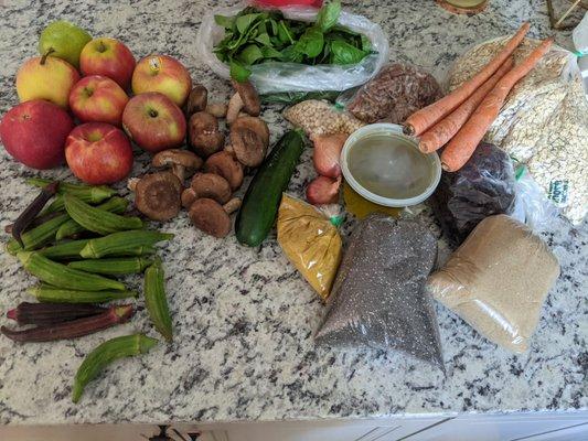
**Question:** Could a parallel gripper set to 8 centimetres close around the cucumber at pixel [268, 190]? Write 1 for yes and 0 for no.
**Answer:** 1

**Question:** Planning a pinch grasp on the carrot at pixel [488, 113]: how wide is it in centimeters? Reply in plain English.
**Answer:** Roughly 2.9 centimetres.

**Question:** How much is the width of the bag of brown sugar at pixel [498, 281] in centimeters? Reply in plain English.
**Answer:** I'd put it at 14.9 centimetres.

**Question:** what is distance between the bag of rolled oats at pixel [542, 121] and the carrot at pixel [488, 113]
[centimeters] Reply in plain English.
**Answer:** I'd say 7.2 centimetres.

**Question:** How far from the bag of brown sugar at pixel [498, 281] is the cucumber at pixel [268, 190] in centimeters? Reply in plain English.
**Answer:** About 31.4 centimetres.

**Question:** What would the carrot at pixel [488, 113] measure tip to tip in centimeters? Reply in plain English.
**Answer:** I'd guess 22.4 centimetres.

